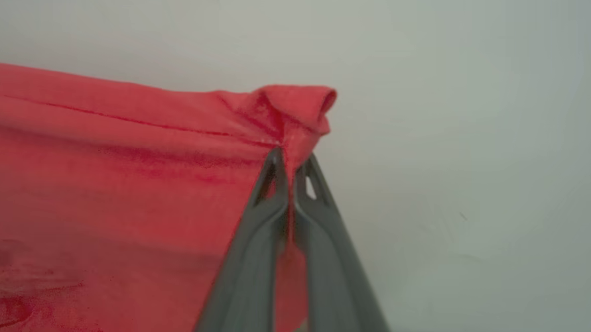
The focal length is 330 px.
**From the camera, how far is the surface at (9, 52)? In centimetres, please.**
About 22.4 centimetres from the camera.

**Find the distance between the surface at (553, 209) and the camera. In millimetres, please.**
About 252 millimetres from the camera.

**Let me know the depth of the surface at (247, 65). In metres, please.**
0.210 metres or so.

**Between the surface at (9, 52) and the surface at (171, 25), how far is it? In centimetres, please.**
It comes to 13.7 centimetres.

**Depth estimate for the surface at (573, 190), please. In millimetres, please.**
Approximately 240 millimetres.

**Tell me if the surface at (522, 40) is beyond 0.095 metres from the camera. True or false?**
True

